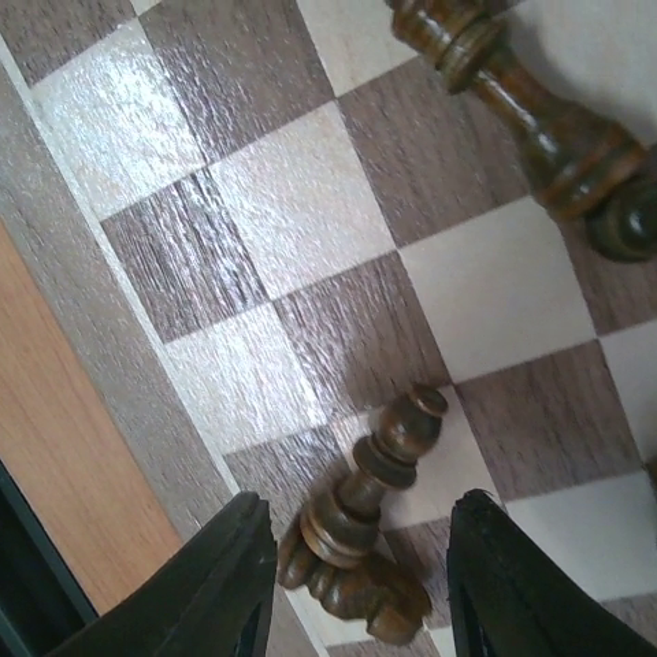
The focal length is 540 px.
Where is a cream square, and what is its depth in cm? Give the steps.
Pixel: (494, 281)
Edges: (428, 318), (570, 264)
Size in the image = √((570 − 428)² + (318 − 264)²) = 152 px
Physical size ≈ 2.9 cm
Distance = focal length × physical size ÷ size in the image = 540 × 2.9 ÷ 152 = 10.3 cm
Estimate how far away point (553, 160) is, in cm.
8.2
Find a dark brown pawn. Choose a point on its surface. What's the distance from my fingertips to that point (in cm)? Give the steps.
Where the fingertips would meet: at (359, 517), depth ≈ 9.5 cm
Dark brown pawn: at (342, 516), depth ≈ 11.5 cm
Forward = object depth − fingertip depth = 11.5 − 9.5 = 2.0 cm
Right of the fingertips ≈ -0.3 cm
Down from the fingertips ≈ 0.7 cm
Total distance = √(forward² + right² + down²) = √(2.0² + (-0.3)² + 0.7²) = 2.1 cm
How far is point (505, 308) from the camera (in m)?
0.11
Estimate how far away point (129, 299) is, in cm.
12.3
